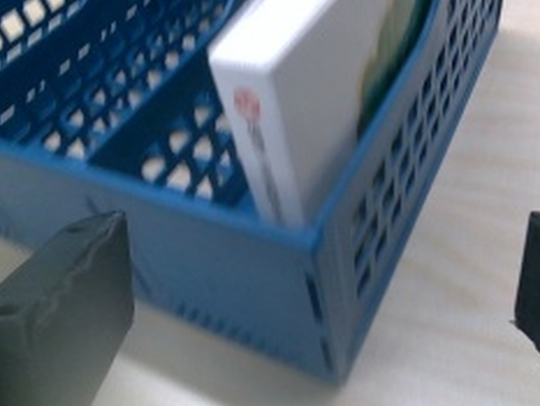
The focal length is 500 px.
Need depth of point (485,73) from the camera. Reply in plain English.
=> The image puts point (485,73) at a depth of 11.6 inches.
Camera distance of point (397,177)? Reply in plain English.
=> The depth of point (397,177) is 7.1 inches.
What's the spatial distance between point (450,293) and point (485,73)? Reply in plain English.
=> Going straight from point (450,293) to point (485,73) covers 6.1 inches.
